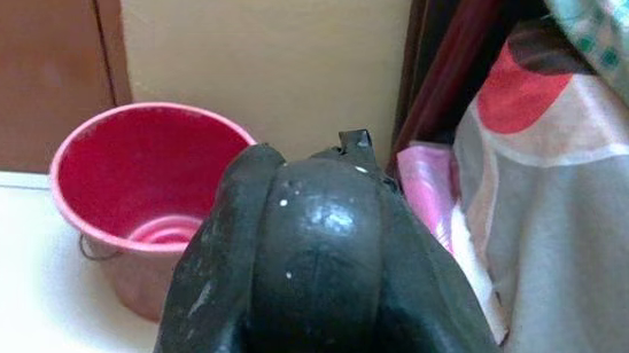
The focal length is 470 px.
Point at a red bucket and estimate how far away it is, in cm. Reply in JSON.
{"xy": [145, 199], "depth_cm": 83.2}
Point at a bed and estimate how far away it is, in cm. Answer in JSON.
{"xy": [552, 210], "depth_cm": 41.1}
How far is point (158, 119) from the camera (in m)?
0.751
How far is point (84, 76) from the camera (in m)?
0.778
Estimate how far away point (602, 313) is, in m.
0.360
